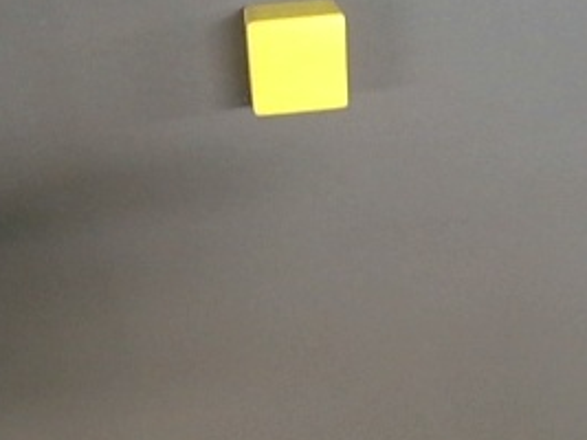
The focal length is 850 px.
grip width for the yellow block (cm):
5
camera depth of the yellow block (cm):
44
